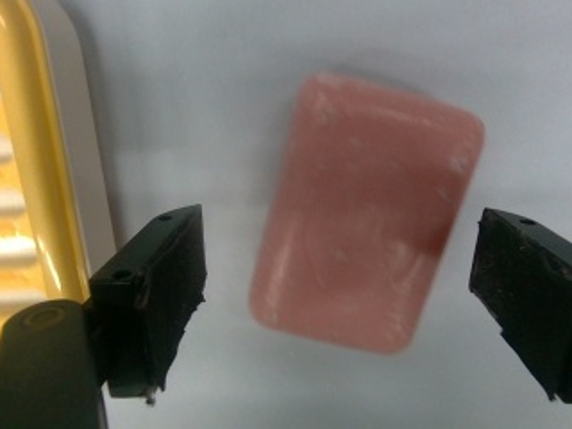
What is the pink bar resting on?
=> The pink bar is resting on a plain, pale grey surface.
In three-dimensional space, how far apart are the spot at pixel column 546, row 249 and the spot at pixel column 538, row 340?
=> Straight-line distance, the spot at pixel column 546, row 249 to the spot at pixel column 538, row 340: 1.8 cm.
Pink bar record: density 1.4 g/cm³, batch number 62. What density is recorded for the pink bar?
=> The recorded density of the pink bar is 1.4 g/cm³.
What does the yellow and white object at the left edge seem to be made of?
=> It seems to be made of shiny plastic.
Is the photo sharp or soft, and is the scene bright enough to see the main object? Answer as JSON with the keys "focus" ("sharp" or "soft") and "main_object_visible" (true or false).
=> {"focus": "soft", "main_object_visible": true}
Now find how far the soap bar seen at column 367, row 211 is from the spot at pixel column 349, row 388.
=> Measured in 3D, the distance from the spot at pixel column 349, row 388 to the soap bar seen at column 367, row 211 is 8.9 cm.
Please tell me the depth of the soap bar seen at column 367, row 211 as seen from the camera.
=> Along the camera's viewing axis, the soap bar seen at column 367, row 211 is 10.5 cm out.
